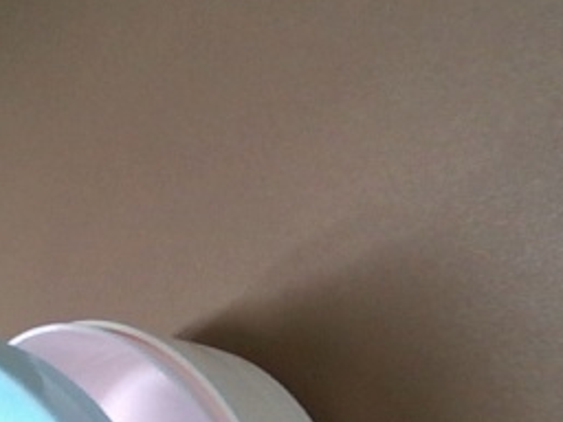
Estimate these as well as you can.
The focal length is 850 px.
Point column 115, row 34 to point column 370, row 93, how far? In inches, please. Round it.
I'd say 4 in.
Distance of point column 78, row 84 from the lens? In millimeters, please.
About 298 mm from the camera.
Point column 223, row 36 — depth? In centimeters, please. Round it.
26 cm, roughly.
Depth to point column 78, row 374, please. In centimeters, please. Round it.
Its depth is about 21 cm.
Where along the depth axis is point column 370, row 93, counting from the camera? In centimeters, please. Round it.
Maybe 23 cm.
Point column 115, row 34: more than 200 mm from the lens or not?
yes
